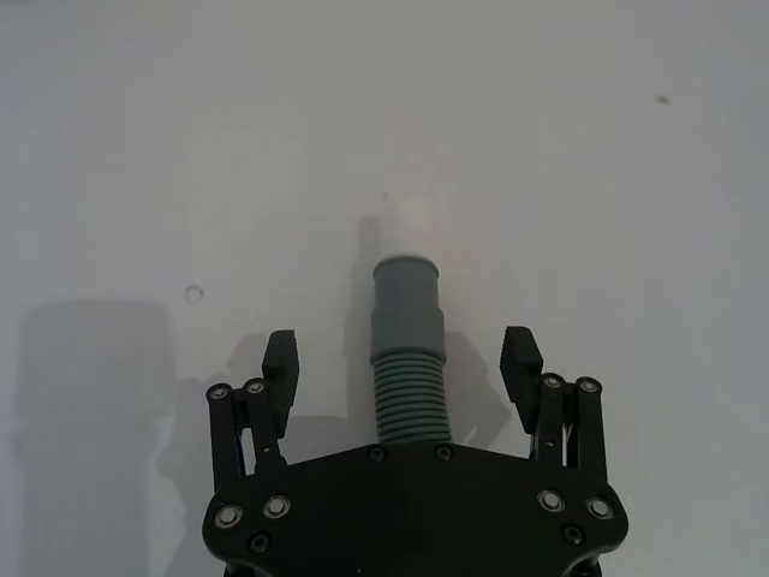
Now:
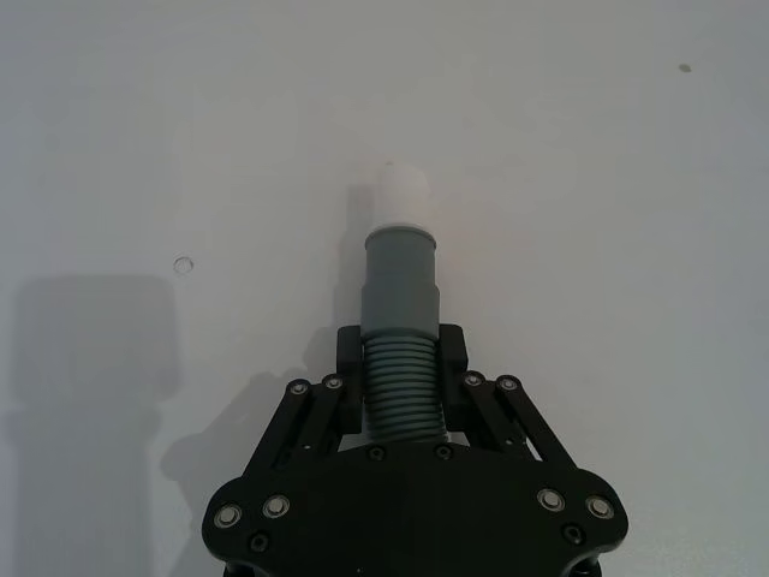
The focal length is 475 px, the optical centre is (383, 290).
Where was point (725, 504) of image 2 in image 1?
[704, 513]
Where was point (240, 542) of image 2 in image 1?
on the gripper
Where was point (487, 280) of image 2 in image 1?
[483, 312]
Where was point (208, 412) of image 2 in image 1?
hidden
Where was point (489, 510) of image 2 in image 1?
on the gripper
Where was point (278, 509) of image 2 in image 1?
on the gripper
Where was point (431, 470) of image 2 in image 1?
on the gripper
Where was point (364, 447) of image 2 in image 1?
on the gripper
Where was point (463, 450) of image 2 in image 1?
on the gripper
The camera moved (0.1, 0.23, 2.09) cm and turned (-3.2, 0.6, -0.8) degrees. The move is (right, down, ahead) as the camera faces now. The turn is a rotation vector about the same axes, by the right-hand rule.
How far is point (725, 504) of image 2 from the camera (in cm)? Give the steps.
In image 1: (704, 513)
Lens distortion: small
Without the rotation = (704, 513) rotated by (3.2, -0.6, 0.8) degrees = (686, 484)
Shift in x = 686 - 725 = -39 px
Pixels from centre = 686 - 383 = 303 px
Depth = (focal length * move right - pixels from centre * move ahead) / shift = (475 * 0.1 - 303 * 2.09) / (-39) = (47.5 - 633.27) / (-39) = -585.77 / (-39) = 15.0 cm
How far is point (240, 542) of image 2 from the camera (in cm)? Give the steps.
In image 1: it moves with the camera, so can't triangulate
Depth by eye: about 9.2 cm
